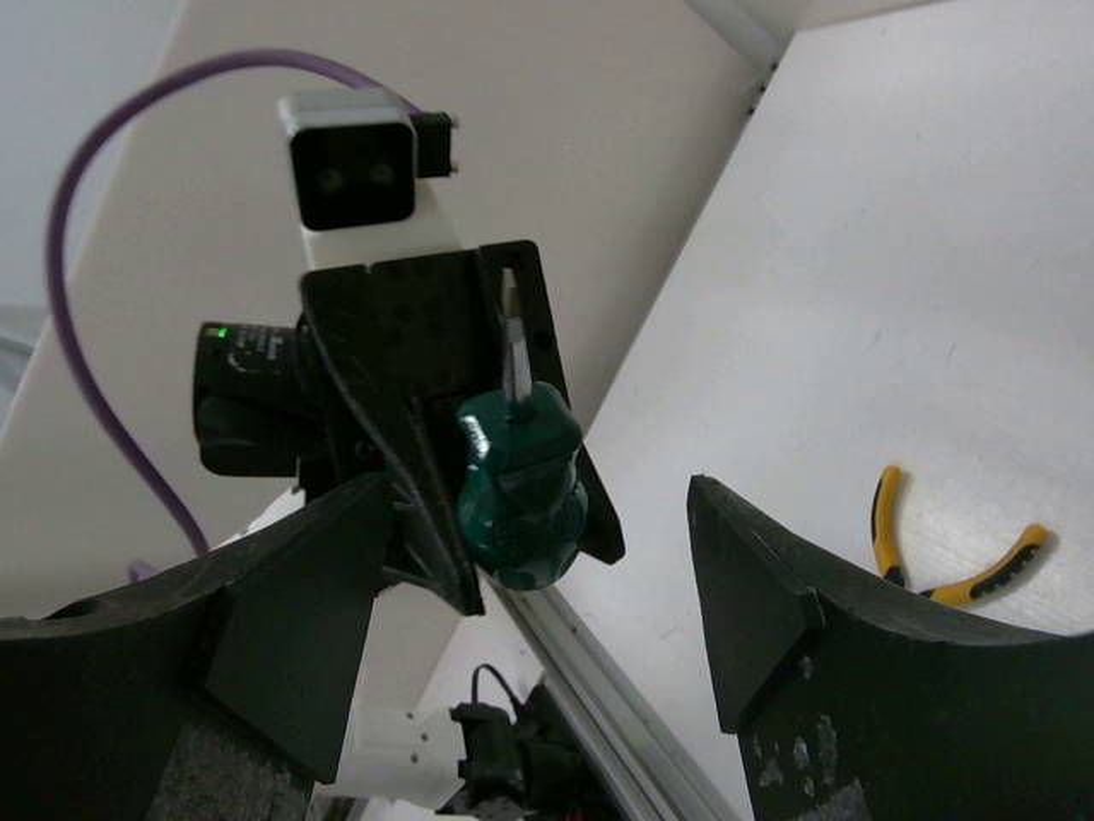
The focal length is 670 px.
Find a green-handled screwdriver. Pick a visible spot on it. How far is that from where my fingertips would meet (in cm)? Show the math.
Where the fingertips would meet: at (535, 491), depth ≈ 14.9 cm
Green-handled screwdriver: at (522, 500), depth ≈ 15.4 cm
Forward = object depth - fingertip depth = 15.4 - 14.9 = 0.5 cm
Right of the fingertips ≈ -0.3 cm
Down from the fingertips ≈ 0.3 cm
Straight-line distance = √(forward² + right² + down²) = √(0.5² + (-0.3)² + 0.3²) = 0.7 cm
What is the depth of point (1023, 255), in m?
0.476
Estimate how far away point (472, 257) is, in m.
0.243
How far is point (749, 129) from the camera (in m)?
0.785
